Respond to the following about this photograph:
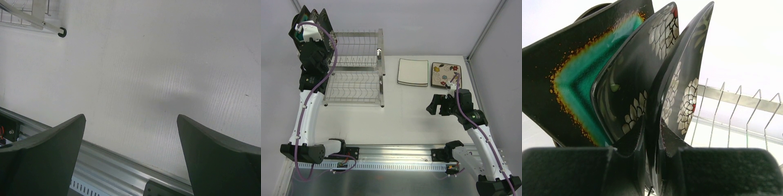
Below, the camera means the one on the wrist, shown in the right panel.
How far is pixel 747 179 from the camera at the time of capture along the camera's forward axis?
30mm

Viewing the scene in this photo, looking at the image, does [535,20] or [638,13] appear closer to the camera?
[638,13]

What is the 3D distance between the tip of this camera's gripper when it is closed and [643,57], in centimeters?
7.7

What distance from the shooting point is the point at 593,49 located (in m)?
0.15

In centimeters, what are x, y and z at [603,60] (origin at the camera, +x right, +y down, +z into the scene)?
(-5.3, -4.1, 16.6)

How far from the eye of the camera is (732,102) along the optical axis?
305 millimetres

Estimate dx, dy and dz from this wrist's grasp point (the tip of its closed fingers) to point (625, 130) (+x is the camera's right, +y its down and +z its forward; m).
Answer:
(-0.029, 0.016, 0.027)

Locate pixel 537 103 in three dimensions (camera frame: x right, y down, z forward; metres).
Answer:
(-0.074, 0.002, 0.101)

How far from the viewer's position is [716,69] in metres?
0.50

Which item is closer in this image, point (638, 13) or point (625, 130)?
point (625, 130)

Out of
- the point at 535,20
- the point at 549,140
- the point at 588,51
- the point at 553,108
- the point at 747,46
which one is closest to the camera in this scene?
the point at 553,108

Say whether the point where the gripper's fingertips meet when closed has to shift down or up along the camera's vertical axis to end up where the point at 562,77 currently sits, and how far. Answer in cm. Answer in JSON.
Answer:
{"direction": "up", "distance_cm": 3.5}

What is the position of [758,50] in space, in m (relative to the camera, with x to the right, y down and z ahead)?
(0.286, -0.136, 0.428)

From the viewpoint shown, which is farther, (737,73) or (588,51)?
(737,73)

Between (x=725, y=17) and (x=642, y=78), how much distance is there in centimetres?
34.1

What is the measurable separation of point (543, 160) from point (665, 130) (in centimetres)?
7.9

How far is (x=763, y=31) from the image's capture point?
39.8cm

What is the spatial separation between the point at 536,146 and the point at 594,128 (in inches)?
9.93

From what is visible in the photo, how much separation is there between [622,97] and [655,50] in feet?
0.25

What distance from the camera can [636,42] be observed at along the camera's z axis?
172 mm

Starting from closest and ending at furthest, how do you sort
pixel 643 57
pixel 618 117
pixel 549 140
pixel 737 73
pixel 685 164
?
pixel 685 164
pixel 618 117
pixel 643 57
pixel 549 140
pixel 737 73

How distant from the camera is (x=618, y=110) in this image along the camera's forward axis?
16.1cm

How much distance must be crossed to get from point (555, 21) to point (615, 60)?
24.4cm

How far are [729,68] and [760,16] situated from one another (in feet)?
0.50

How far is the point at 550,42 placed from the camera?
0.10 meters

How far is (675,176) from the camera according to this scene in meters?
0.04

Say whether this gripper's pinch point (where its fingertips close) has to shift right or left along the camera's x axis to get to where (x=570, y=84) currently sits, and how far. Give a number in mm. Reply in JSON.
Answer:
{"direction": "left", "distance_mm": 68}
